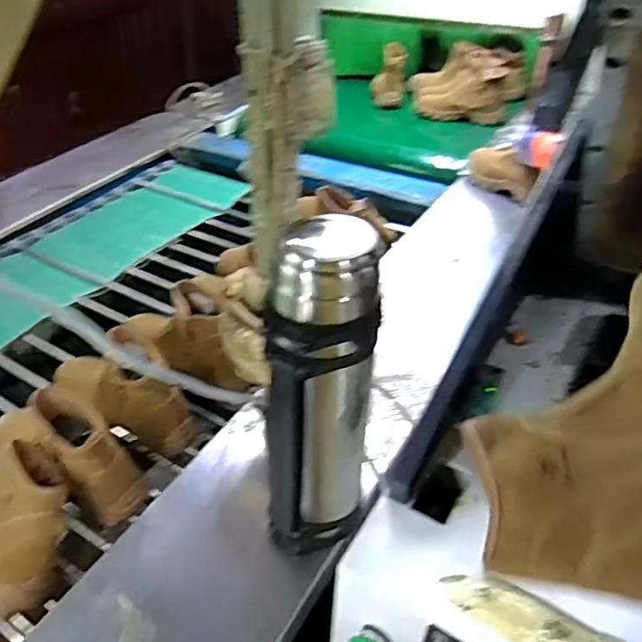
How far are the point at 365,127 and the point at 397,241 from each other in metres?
0.734

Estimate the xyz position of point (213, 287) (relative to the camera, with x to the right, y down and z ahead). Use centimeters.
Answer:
(-17.6, -5.3, 91.9)

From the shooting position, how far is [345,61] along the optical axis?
7.341 feet

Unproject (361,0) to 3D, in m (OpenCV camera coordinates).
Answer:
(0.127, -1.127, 2.125)

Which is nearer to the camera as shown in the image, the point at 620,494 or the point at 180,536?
the point at 620,494

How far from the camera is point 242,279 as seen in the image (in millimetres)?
769

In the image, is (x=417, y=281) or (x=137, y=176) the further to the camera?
(x=137, y=176)

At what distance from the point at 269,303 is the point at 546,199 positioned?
0.421 metres

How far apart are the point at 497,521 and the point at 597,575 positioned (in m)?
0.063

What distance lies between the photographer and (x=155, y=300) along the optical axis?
120.9 cm

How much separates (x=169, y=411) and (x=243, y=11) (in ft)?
1.670

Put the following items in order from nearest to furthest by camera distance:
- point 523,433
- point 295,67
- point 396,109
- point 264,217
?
point 523,433, point 295,67, point 264,217, point 396,109

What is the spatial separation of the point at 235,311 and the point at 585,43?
0.470 m

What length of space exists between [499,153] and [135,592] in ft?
4.085

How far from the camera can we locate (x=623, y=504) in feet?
1.258

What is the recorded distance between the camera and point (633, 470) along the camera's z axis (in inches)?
15.35

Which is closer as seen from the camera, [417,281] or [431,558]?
[431,558]

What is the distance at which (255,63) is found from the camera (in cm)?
58.4

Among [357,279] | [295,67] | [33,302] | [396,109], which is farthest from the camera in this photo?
[396,109]

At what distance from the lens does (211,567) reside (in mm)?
673

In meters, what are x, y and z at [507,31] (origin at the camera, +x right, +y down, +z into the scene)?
(0.581, -0.929, 1.995)

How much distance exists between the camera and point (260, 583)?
0.685 metres

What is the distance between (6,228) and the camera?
134.0cm
